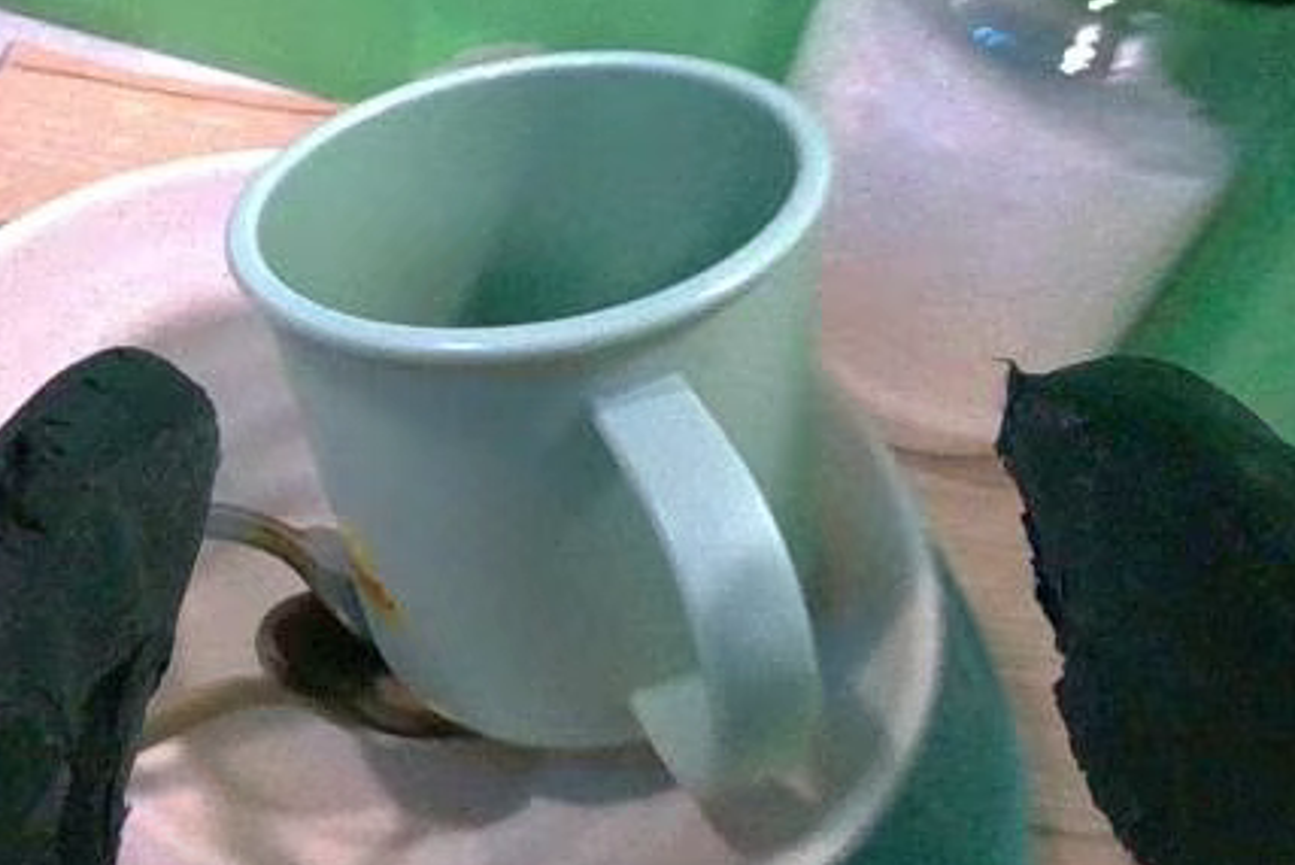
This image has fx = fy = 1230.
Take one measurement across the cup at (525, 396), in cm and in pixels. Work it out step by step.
Actual size: about 10.5 cm
Edges: (519, 742), (531, 56)
Apparent size = sqrt((531 - 519)^2 + (742 - 56)^2) = 686 px
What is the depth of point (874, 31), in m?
0.278
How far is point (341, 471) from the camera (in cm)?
16.5
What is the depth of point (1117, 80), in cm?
25.0
